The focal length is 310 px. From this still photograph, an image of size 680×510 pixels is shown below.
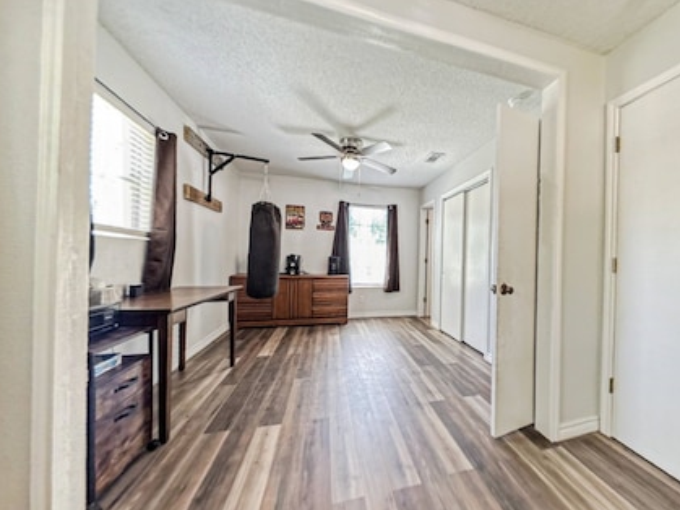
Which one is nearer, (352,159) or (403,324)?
(352,159)

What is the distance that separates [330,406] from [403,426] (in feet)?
1.83

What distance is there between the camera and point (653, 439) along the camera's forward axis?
1231mm

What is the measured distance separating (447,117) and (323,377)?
8.33 ft

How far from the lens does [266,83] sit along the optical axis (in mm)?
2437

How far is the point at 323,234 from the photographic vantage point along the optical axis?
5.33 m

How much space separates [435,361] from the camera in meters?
2.97

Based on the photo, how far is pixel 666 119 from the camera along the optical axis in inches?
47.3

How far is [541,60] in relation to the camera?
1.50 m

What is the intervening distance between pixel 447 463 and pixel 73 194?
191 cm

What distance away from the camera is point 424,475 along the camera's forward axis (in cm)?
140

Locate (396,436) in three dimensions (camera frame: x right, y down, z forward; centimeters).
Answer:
(37, 106, 174)

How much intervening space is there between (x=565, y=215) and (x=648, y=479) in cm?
135

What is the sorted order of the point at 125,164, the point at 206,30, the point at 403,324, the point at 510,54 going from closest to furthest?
the point at 510,54
the point at 206,30
the point at 125,164
the point at 403,324

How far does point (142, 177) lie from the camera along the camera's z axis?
8.72 ft

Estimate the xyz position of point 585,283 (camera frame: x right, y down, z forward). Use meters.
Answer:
(1.45, 0.17, 1.52)

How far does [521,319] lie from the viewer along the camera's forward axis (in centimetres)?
165

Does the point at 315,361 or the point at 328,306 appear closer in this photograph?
the point at 315,361

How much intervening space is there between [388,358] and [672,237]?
8.26ft

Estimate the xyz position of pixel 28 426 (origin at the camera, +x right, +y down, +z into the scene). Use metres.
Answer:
(-0.94, 0.54, 1.20)

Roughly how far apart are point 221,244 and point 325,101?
2.57 metres

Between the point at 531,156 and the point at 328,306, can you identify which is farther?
the point at 328,306

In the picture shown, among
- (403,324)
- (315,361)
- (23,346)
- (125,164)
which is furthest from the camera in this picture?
(403,324)
